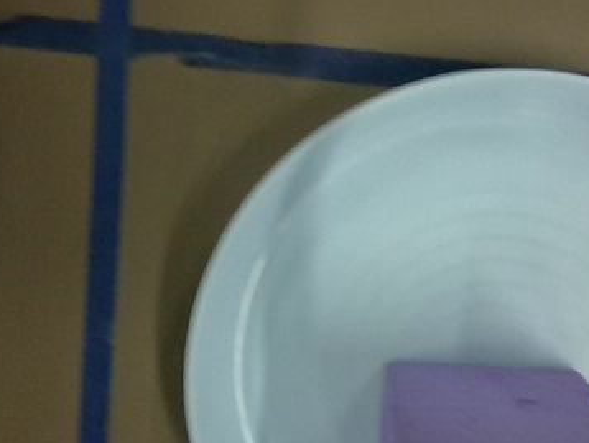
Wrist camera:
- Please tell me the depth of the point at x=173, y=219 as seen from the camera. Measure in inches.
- ~9.6 inches
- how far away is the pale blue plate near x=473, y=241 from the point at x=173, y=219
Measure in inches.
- ~3.8 inches
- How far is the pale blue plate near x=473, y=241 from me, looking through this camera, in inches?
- ~9.5 inches
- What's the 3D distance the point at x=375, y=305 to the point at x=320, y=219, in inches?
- ~1.3 inches
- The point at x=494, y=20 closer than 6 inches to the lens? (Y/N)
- N
